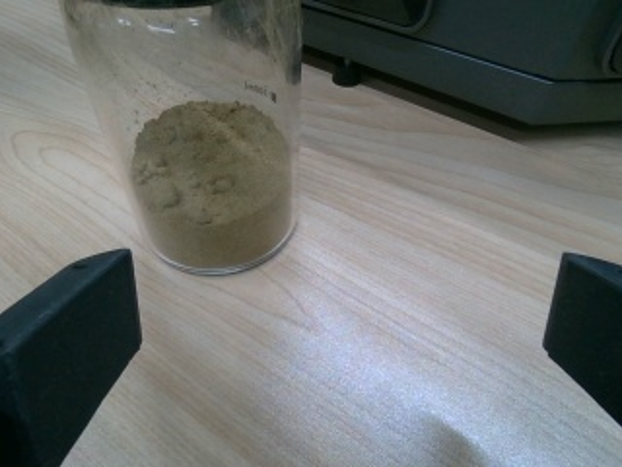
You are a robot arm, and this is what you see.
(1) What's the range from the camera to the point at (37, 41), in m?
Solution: 0.312 metres from the camera.
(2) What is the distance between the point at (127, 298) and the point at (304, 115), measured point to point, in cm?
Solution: About 18.9 centimetres, straight-line.
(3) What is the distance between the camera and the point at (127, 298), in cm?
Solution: The camera is 8.8 centimetres from the point at (127, 298).
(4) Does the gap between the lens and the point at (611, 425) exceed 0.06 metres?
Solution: Yes
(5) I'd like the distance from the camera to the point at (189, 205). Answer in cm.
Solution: Close to 14.3 centimetres.
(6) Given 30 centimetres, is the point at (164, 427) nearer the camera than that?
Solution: Yes
